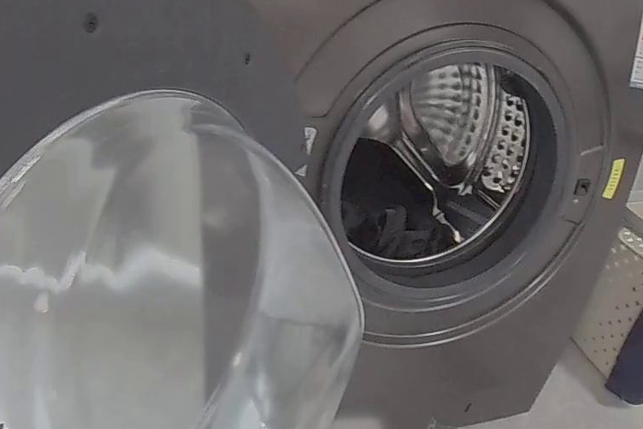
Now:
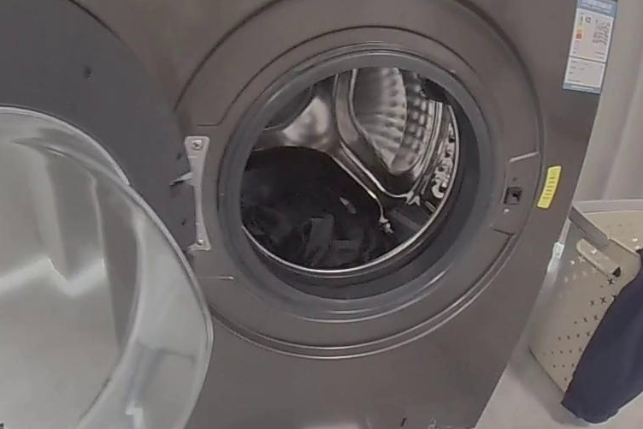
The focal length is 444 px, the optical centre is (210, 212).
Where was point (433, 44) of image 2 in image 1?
[524, 43]
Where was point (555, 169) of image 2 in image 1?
[619, 162]
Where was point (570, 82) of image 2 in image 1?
[635, 81]
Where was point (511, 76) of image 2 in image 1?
[586, 73]
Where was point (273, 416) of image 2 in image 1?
[347, 406]
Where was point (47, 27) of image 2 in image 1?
[219, 10]
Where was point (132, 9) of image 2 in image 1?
out of view
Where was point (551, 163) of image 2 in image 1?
[615, 157]
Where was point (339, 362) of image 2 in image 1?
[416, 350]
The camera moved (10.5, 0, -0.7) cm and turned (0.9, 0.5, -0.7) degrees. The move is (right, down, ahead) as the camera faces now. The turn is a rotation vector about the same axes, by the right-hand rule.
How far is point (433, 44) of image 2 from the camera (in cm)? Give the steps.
In image 1: (524, 43)
Lens distortion: too large to triangulate
Depth: about 40.9 cm
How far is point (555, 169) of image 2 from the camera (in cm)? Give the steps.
In image 1: (619, 162)
Lens distortion: too large to triangulate
Depth: about 45.9 cm
